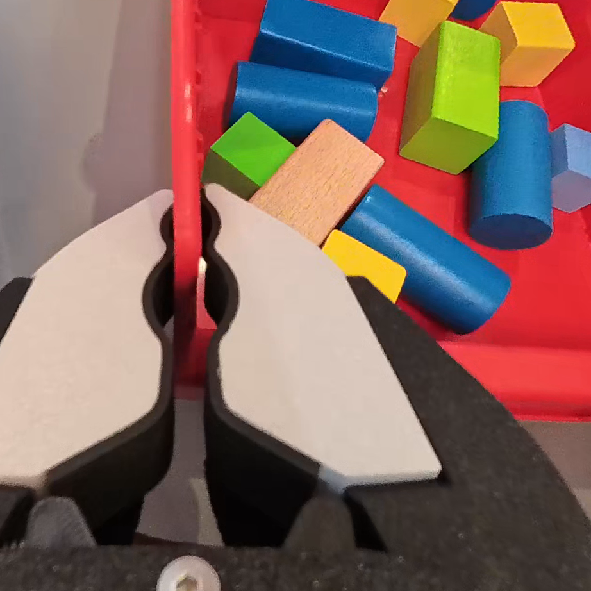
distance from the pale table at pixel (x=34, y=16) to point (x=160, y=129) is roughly 8 centimetres
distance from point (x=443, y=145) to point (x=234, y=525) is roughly 17 centimetres
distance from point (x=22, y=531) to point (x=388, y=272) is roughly 15 centimetres
